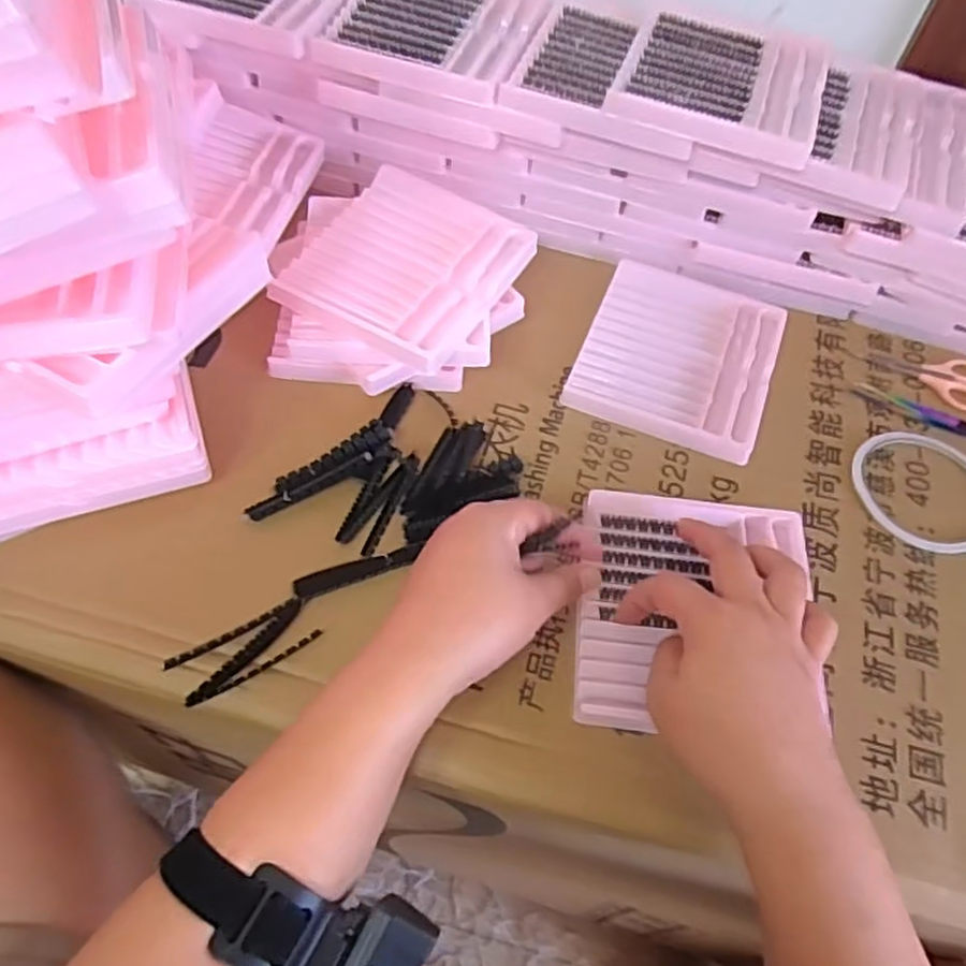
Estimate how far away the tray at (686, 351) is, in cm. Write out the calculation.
Opposite edges: (588, 330), (769, 390)
Real size ≈ 13.7 cm
Apparent size = sqrt((769 - 588)^2 + (390 - 330)^2) = 191 px
Focal length ≈ 750 px
Distance = focal length * real size / apparent size = 750 * 13.7 / 191 = 53.8 cm
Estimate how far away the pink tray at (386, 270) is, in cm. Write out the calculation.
Opposite edges: (307, 235), (486, 326)
Real size ≈ 13.7 cm
Apparent size = sqrt((486 - 307)^2 + (326 - 235)^2) = 201 px
Distance = focal length * real size / apparent size = 750 * 13.7 / 201 = 51.1 cm
